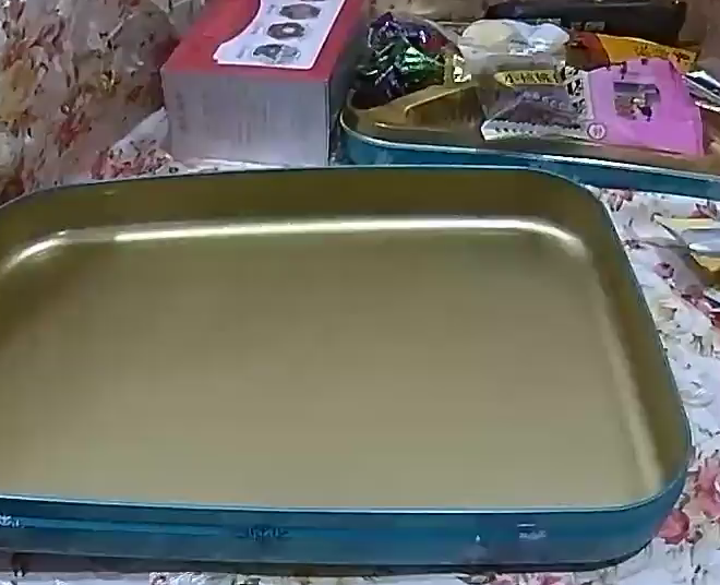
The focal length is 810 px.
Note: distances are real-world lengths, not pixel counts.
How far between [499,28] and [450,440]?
0.319 meters

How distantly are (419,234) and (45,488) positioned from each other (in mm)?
220

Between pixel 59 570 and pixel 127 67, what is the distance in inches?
12.88

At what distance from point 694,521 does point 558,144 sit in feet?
0.744

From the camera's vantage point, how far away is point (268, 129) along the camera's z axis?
0.465m

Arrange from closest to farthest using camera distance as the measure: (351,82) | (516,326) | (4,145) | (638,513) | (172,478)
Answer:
(638,513) → (172,478) → (516,326) → (4,145) → (351,82)

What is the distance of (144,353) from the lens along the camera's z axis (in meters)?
0.352

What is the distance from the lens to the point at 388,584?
10.12 inches

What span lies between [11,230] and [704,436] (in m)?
0.349

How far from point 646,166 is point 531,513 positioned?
0.258m

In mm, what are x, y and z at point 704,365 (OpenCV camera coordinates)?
(153, 29, 340)

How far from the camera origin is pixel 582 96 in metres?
0.451

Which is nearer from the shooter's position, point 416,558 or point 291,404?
point 416,558

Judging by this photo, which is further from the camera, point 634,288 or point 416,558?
point 634,288

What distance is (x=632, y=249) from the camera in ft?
1.339

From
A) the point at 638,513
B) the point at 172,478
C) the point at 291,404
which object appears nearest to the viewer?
the point at 638,513

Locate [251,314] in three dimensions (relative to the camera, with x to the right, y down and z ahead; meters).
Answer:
(-0.050, 0.010, 0.371)

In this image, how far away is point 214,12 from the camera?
502 mm

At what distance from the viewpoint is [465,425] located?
315 millimetres

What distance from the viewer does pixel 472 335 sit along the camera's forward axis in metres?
0.354

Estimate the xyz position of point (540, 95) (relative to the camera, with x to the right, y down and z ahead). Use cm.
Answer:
(9.7, -11.0, 43.0)

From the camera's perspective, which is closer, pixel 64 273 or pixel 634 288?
pixel 634 288

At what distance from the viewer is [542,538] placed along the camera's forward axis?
245 mm
